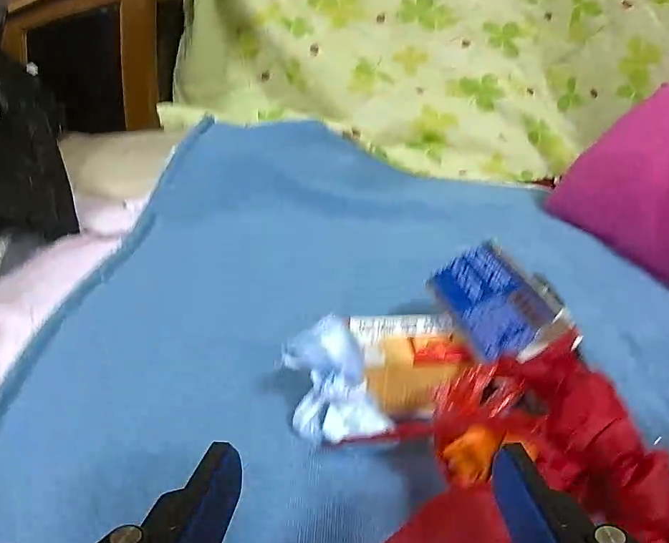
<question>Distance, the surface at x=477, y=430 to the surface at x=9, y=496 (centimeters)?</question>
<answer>Approximately 26.9 centimeters.</answer>
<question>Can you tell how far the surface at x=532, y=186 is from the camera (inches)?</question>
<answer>Roughly 31.3 inches.</answer>
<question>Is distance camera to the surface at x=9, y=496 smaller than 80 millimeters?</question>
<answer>No</answer>
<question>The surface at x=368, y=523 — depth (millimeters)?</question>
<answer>Estimated at 191 millimeters.</answer>
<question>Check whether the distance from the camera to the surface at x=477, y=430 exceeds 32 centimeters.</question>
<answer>No</answer>
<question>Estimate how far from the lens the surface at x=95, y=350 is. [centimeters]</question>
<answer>Estimated at 30.9 centimeters.</answer>
